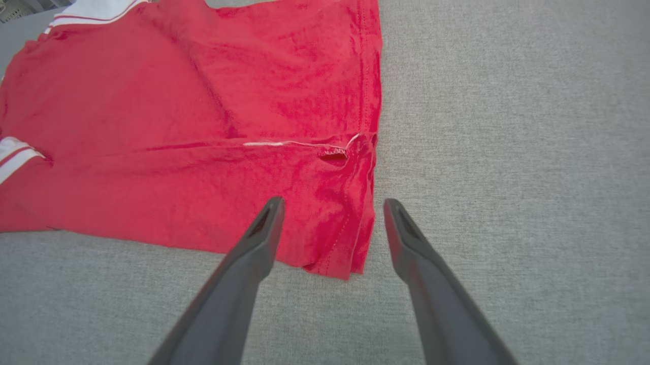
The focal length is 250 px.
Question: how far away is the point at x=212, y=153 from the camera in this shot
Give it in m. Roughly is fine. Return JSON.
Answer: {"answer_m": 0.17}

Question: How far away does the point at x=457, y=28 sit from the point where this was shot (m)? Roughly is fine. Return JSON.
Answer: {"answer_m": 0.20}

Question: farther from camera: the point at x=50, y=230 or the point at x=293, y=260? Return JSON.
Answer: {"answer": "point at x=50, y=230"}

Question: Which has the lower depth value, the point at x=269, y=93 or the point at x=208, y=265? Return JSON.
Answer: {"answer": "point at x=208, y=265"}

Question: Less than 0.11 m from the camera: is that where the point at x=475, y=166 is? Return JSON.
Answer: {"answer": false}

